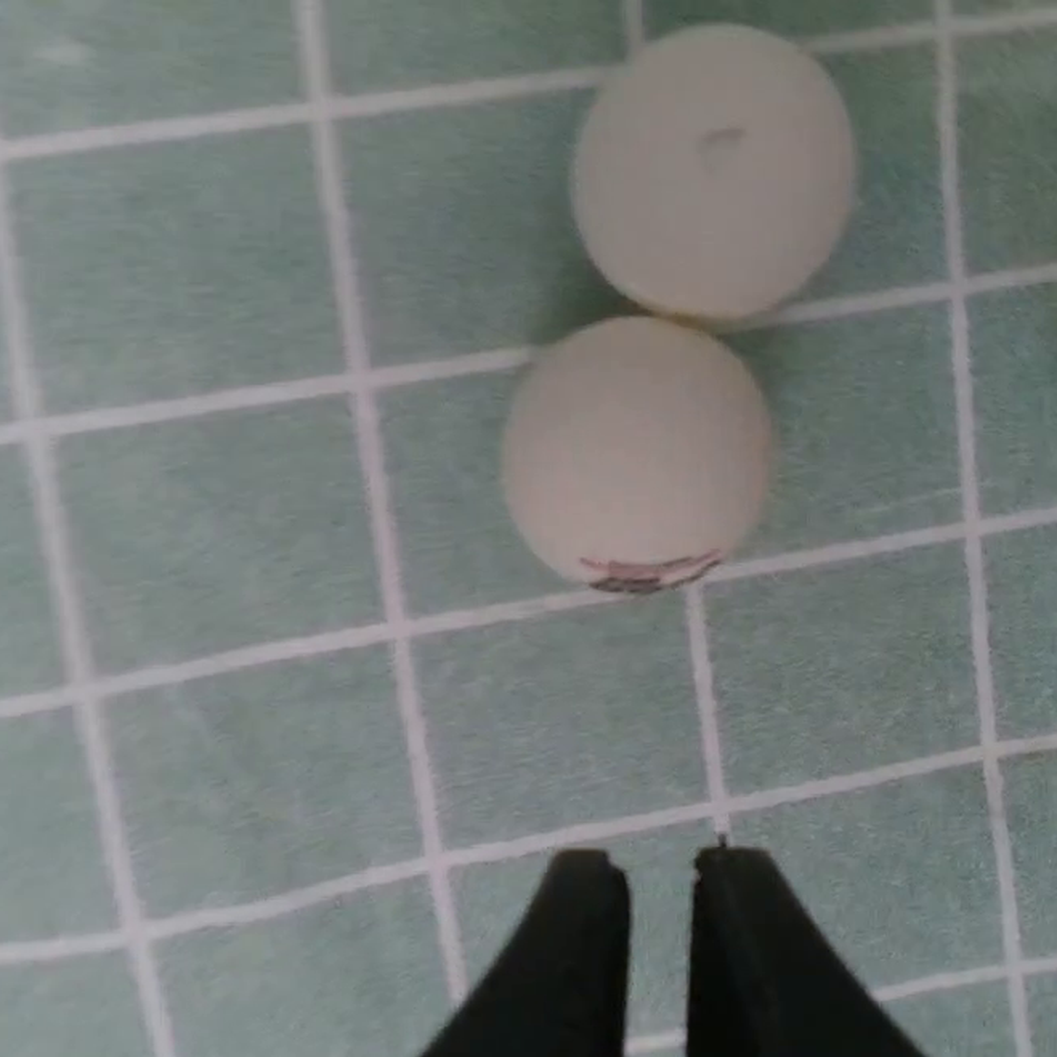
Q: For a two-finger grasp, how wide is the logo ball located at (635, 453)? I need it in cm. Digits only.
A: 4.0
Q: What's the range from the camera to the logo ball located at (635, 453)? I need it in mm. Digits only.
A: 213
